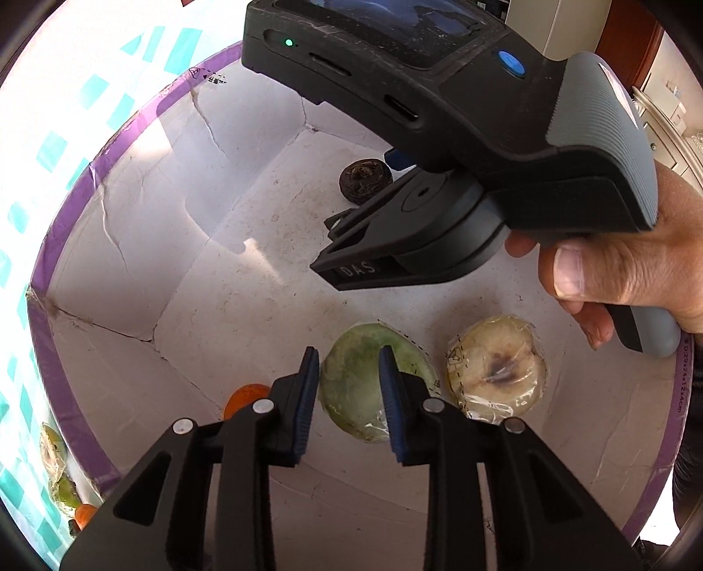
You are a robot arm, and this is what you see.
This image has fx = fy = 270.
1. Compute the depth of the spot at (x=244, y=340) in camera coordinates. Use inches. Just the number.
6.5
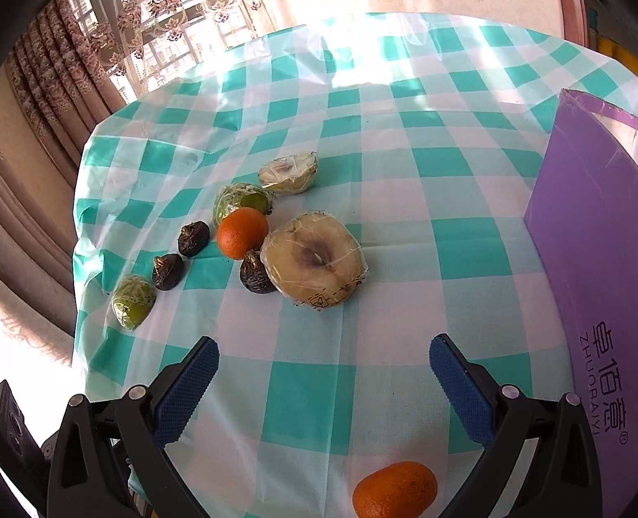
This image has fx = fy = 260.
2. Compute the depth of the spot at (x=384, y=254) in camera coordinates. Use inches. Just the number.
7.1
